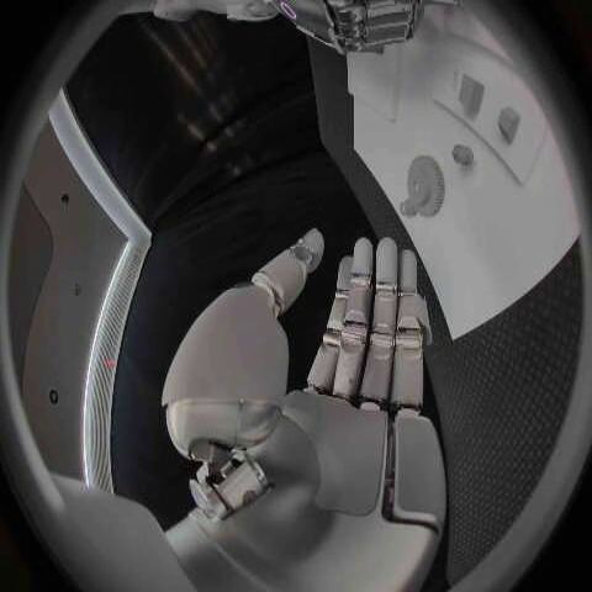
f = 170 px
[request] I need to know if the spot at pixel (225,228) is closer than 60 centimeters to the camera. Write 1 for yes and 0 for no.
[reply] 0
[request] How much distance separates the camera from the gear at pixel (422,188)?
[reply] about 14.6 centimeters
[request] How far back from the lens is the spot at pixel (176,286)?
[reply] about 94.8 centimeters
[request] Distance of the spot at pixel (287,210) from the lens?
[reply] about 96.4 centimeters
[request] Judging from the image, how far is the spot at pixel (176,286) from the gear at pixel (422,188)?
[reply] about 124.7 centimeters
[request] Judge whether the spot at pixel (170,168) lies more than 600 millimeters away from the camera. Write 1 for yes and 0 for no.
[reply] 1
